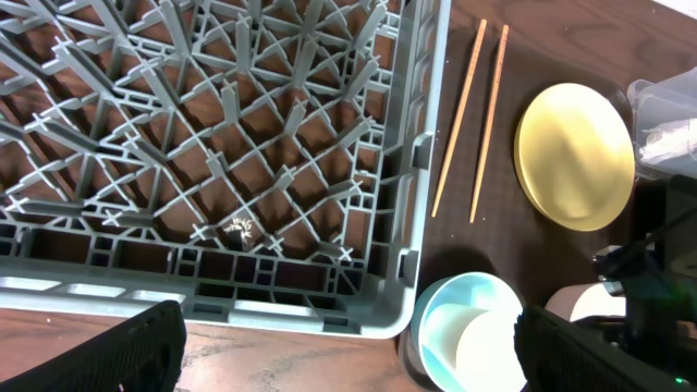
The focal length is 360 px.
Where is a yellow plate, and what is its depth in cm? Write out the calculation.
Position in the image: (574, 154)
Opposite edges: (573, 84), (573, 229)
Size in the image = 229 − 84 = 145 px
Physical size ≈ 18.2 cm
Distance = focal length × physical size / size in the image = 360 × 18.2 / 145 = 45.2 cm
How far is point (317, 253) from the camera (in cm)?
34.0
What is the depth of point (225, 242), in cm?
32.5
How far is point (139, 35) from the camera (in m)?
0.318
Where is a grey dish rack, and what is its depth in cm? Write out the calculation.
Position in the image: (95, 261)
Opposite edges: (12, 169), (429, 169)
Size in the image = 429 − 12 = 417 px
Physical size ≈ 34.3 cm
Distance = focal length × physical size / size in the image = 360 × 34.3 / 417 = 29.6 cm
